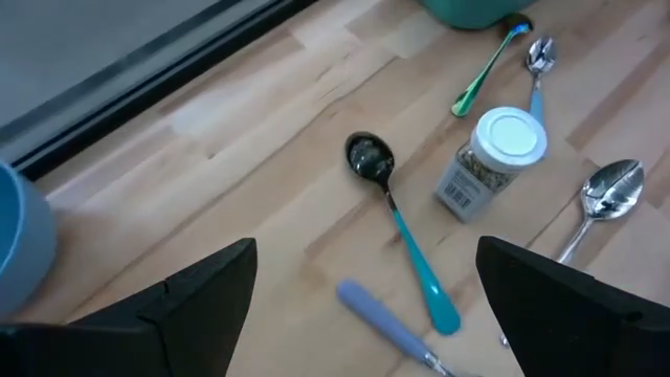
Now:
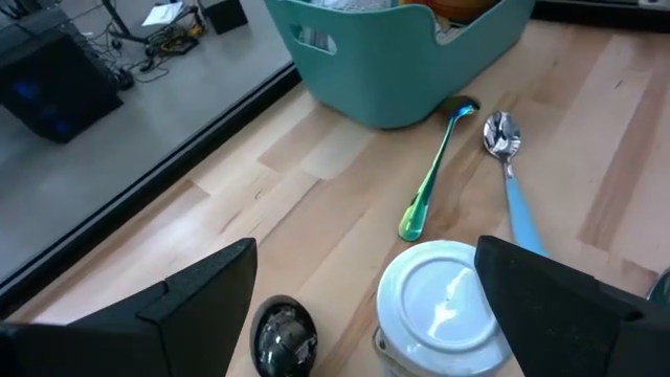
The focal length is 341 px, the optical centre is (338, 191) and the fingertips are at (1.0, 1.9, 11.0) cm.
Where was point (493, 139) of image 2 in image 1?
[535, 58]
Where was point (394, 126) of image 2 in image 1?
[463, 25]
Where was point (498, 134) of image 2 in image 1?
[540, 55]
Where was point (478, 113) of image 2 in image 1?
[530, 34]
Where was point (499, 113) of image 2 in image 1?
[547, 38]
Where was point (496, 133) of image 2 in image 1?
[539, 54]
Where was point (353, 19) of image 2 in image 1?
out of view
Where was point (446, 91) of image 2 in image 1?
[512, 7]
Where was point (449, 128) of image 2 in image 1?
[506, 40]
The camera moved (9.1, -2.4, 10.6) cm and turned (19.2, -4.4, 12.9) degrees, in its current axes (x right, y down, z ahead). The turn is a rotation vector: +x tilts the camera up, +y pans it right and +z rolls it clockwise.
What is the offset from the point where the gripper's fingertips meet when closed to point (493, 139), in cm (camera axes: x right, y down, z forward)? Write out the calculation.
Match in image 1: (535, 58)
Lens distortion: small
Corrected for the turn = (535, 58) rotated by (-19.2, 4.4, -12.9) degrees = (531, 134)
Disparity in x = 531 - 493 = 38 px
Pixels from centre = 531 - 338 = 193 px
Depth = (focal length · move right - pixels from centre · move ahead) / disparity = (341 · 9.1 - 193 · 10.6) / 38 = (3103.1 - 2045.8) / 38 = 1057.3 / 38 = 27.8 cm
Right of the camera ≈ 12.8 cm
Down from the camera ≈ -4.2 cm
From the fingertips = (right, down, depth) - fingertips = (12.8, -4.2, 27.8) - (1.0, 1.9, 11.0) = (11.8, -6.1, 16.8) cm
If I closed now, would that point be between the fingertips? no
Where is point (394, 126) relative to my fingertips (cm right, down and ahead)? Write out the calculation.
Match in image 1: (463, 25)
Lens distortion: small
Corrected for the turn = (463, 25) rotated by (-19.2, 4.4, -12.9) degrees = (453, 124)
Disparity in x = 453 - 394 = 59 px
Pixels from centre = 453 - 338 = 115 px
Depth = (focal length · move right - pixels from centre · move ahead) / disparity = (341 · 9.1 - 115 · 10.6) / 59 = (3103.1 - 1219) / 59 = 1884.1 / 59 = 31.9 cm
Right of the camera = (x - centre x) · depth / focal length = (394 - 338) · 31.9 / 341 = 5.2 cm
Down from the camera = (y - centre y) · depth / focal length = (126 - 191) · 31.9 / 341 = -6.1 cm
From the fingertips = (right, down, depth) - fingertips = (5.2, -6.1, 31.9) - (1.0, 1.9, 11.0) = (4.2, -8.0, 20.9) cm
If I closed now, would that point be between the fingertips? no
